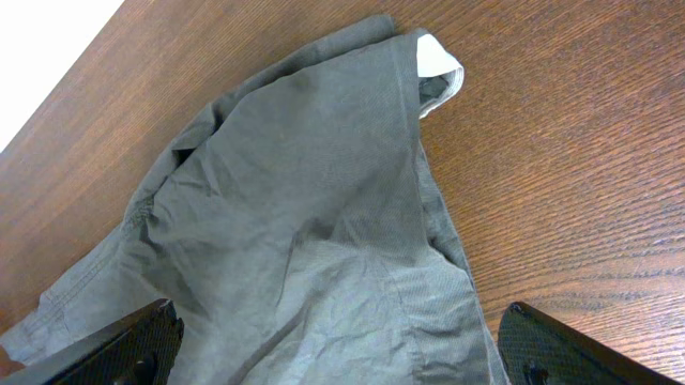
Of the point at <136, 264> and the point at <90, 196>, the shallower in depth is the point at <136, 264>.
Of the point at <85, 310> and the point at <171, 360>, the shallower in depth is the point at <171, 360>.
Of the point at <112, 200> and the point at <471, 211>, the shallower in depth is the point at <471, 211>.
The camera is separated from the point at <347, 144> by 22.9 cm.
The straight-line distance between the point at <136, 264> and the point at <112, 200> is 10.5 cm.
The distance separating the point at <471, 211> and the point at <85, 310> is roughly 38.1 cm.
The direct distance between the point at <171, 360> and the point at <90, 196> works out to 39.2 cm.
